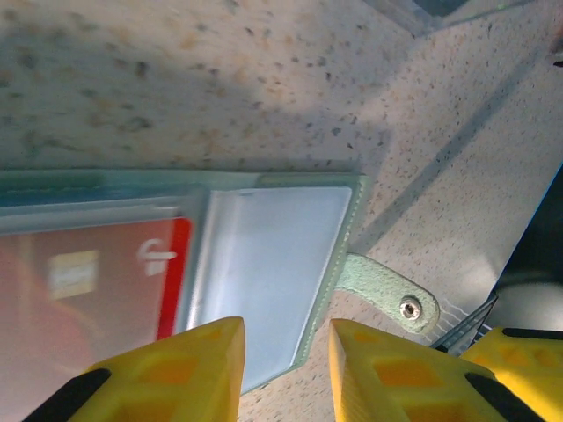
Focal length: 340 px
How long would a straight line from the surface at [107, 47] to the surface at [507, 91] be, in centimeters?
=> approximately 23.7 centimetres
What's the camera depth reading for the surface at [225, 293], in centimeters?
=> approximately 11.1 centimetres
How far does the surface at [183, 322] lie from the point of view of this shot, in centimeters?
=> approximately 10.3 centimetres
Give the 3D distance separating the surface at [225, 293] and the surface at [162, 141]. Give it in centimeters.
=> approximately 5.3 centimetres
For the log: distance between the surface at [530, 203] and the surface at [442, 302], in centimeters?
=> approximately 20.9 centimetres
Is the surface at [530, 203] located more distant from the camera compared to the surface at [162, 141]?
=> yep
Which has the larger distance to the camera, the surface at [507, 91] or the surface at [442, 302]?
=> the surface at [442, 302]
